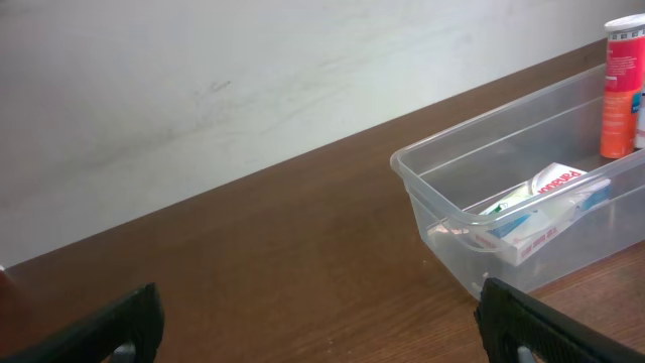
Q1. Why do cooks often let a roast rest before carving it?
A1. So it keeps its juices

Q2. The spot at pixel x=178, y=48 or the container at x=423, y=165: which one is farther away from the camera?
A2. the spot at pixel x=178, y=48

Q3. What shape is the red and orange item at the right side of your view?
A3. It is a cylinder.

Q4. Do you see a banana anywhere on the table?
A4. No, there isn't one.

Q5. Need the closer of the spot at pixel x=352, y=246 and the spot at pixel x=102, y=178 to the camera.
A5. the spot at pixel x=352, y=246

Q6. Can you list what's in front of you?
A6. Clear plastic bin, small medicine box, red-orange tube, wooden table, white wall, gripper fingers

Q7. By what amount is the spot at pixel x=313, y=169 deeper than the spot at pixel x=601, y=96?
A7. ~21.6 cm

